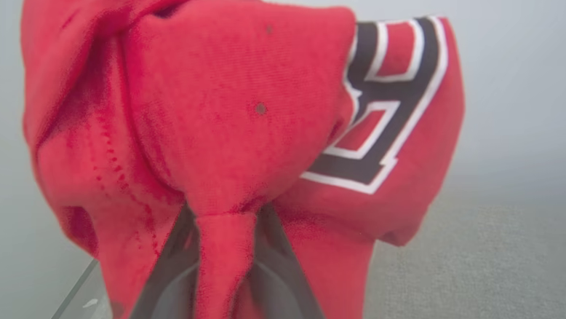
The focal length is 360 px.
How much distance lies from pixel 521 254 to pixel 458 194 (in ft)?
0.258

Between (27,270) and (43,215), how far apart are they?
0.082m

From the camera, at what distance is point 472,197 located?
0.363 meters

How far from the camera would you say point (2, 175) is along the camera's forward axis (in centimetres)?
41.2

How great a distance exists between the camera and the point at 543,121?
0.477m

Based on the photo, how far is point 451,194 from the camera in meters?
0.371

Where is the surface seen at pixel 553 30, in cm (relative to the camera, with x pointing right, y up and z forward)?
(29.3, 14.0, 41.3)

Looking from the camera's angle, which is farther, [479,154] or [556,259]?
[479,154]

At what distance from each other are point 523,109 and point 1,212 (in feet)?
2.230

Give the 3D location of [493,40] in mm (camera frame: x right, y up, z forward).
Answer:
(240, 137, 436)

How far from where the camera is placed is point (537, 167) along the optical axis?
20.29 inches

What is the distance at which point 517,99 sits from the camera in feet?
1.539

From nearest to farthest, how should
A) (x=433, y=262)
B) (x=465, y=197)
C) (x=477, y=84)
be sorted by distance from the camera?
1. (x=433, y=262)
2. (x=465, y=197)
3. (x=477, y=84)

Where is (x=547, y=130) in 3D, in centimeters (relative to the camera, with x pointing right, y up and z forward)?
(33.5, 3.6, 48.2)

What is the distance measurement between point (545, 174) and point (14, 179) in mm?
721

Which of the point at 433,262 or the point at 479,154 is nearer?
the point at 433,262

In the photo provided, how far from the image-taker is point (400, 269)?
29.6 cm

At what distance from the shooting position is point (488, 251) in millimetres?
310

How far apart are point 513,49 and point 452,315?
1.070ft

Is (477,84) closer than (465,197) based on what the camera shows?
No

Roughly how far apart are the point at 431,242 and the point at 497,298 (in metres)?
0.063

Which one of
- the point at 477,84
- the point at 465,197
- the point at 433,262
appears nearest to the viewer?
the point at 433,262

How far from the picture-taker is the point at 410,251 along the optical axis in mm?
310
